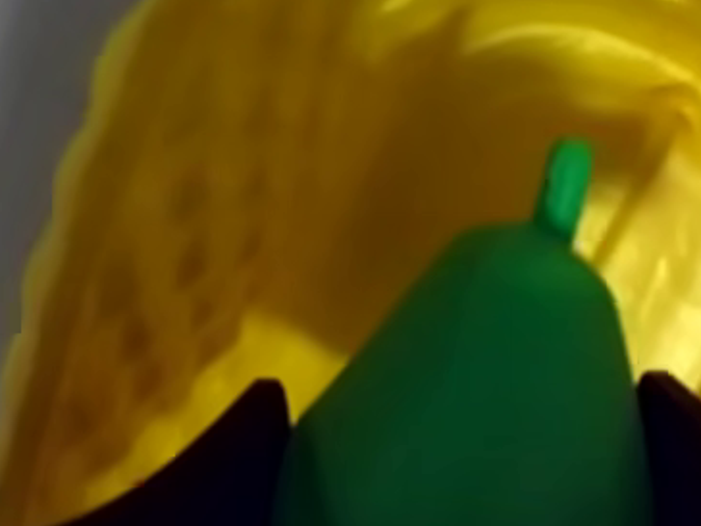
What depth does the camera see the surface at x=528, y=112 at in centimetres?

Roughly 18.7 cm.

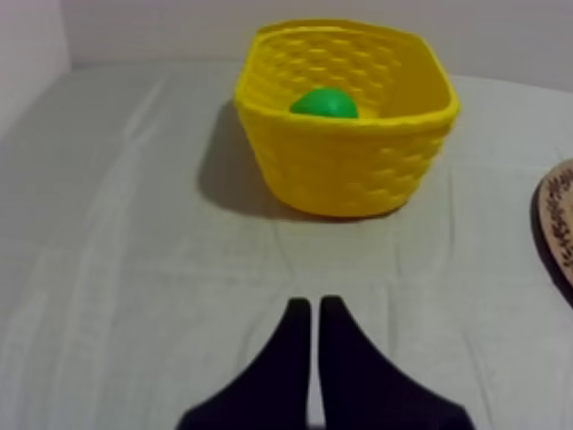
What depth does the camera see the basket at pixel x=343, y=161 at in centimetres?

Roughly 34.0 cm.

